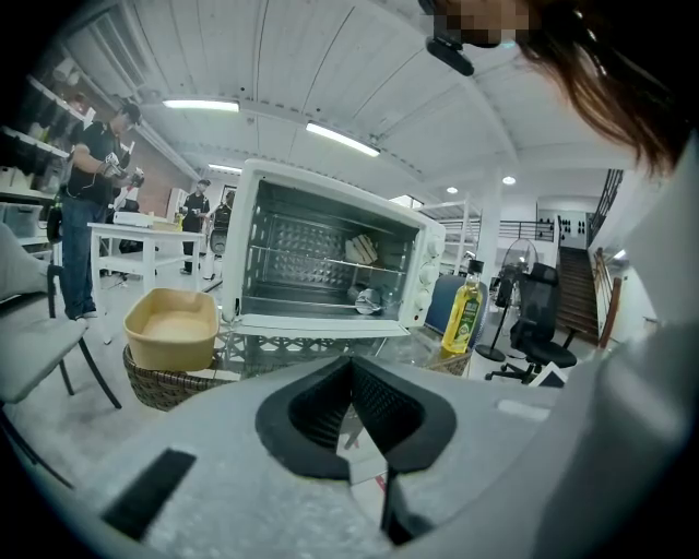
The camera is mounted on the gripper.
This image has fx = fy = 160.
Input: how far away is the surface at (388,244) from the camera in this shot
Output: 16.9 inches
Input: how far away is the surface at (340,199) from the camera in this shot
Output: 10.2 inches
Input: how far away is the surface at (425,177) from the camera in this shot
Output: 122.1 inches
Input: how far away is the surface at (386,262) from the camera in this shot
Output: 16.8 inches
